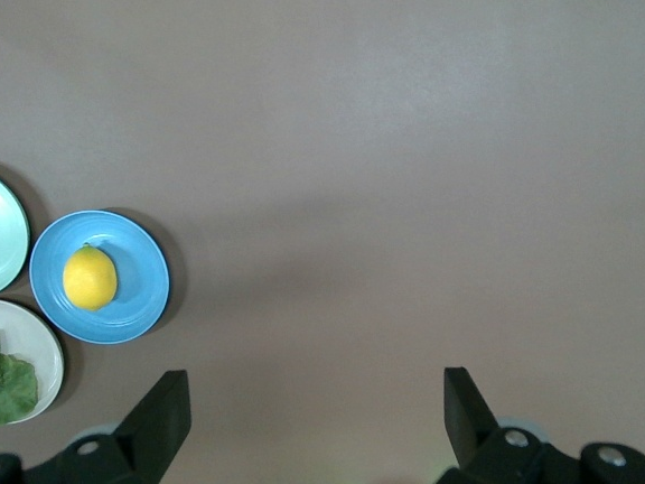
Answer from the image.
Which one would be bigger if you held them side by side, the lemon or the blue plate @ <136, 309>?

blue plate

the spot where the lemon @ <89, 273> is: what camera-relative move (left/right, up/down, forward/back) gets the blue plate @ <136, 309> there? Answer in mm.

left: 35; up: 60; back: 57

